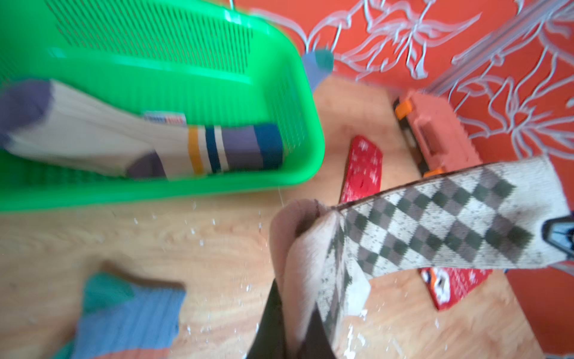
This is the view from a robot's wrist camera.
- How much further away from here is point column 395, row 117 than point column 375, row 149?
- My estimate is 0.096 metres.
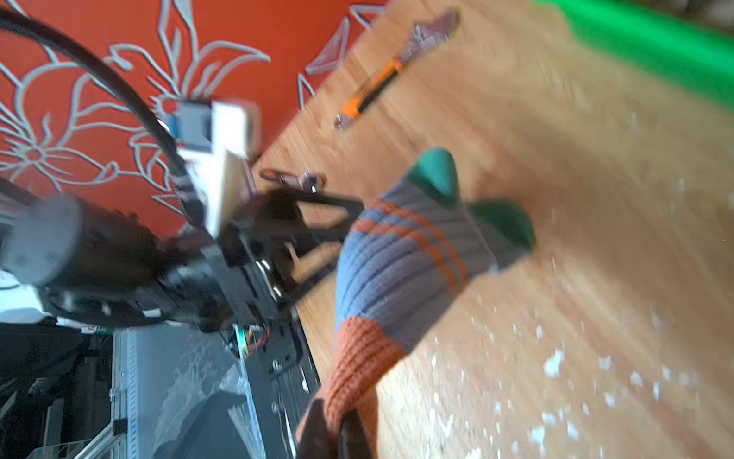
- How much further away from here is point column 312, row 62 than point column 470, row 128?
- My estimate is 0.192 metres.
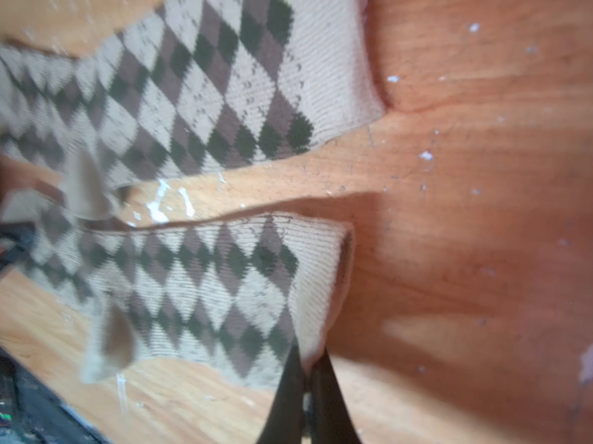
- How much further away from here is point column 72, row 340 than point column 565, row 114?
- My estimate is 0.167 metres.
